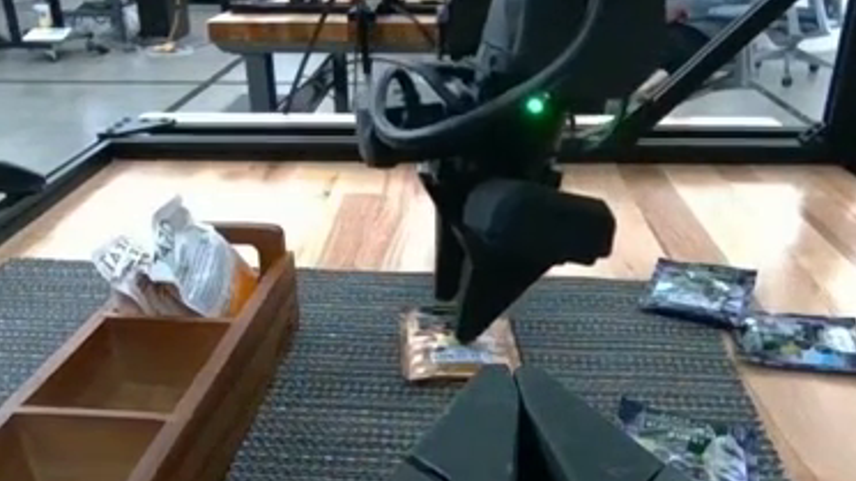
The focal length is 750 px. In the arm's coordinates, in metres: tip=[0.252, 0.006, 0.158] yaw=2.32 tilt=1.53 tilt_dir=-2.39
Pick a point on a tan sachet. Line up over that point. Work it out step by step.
Tan sachet: at (456, 346)
Spot straight below the gripper: below the picture
Offset right in the picture ≈ -0.014 m
Offset up in the picture ≈ 0.290 m
Picture right, in the arm's axes = (cos(yaw), sin(yaw)) = (cos(2.32), sin(2.32)) = (-0.681, 0.732)
Picture up, in the arm's axes = (-sin(yaw), cos(yaw)) = (-0.732, -0.681)
Move = offset right * picture right + offset up * picture up = -0.014 * (-0.681, 0.732) + 0.290 * (-0.732, -0.681) = (-0.203, -0.208) m
New position = tip + move = (0.252, 0.006) + (-0.203, -0.208) = (0.049, -0.202) m
Length of the move = sqrt((-0.203)^2 + (-0.208)^2) = 0.291 m
Lined up before moving (within 0.02 m)? 0.291 >= 0.02, so no
